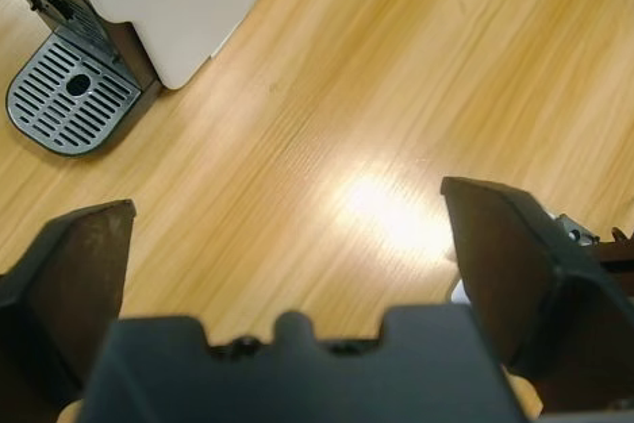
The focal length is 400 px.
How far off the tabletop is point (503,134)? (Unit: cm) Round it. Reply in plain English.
Relative to the tabletop, the height of point (503,134) is 0 cm.
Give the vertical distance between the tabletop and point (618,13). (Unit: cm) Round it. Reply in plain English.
Point (618,13) is 0 cm above the tabletop.
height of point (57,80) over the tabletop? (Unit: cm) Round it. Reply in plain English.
Point (57,80) is 3 cm above the tabletop.
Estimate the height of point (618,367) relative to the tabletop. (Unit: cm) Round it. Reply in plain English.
Point (618,367) is 26 cm above the tabletop.
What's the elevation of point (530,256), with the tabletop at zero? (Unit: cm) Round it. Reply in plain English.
Measured up from the tabletop, point (530,256) is at 24 cm.
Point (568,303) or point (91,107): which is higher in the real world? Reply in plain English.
The one that's higher is point (568,303).
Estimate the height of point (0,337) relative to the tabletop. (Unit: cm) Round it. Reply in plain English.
Measured up from the tabletop, point (0,337) is at 24 cm.
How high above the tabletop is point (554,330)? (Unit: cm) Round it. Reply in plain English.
Point (554,330) is 24 cm above the tabletop.
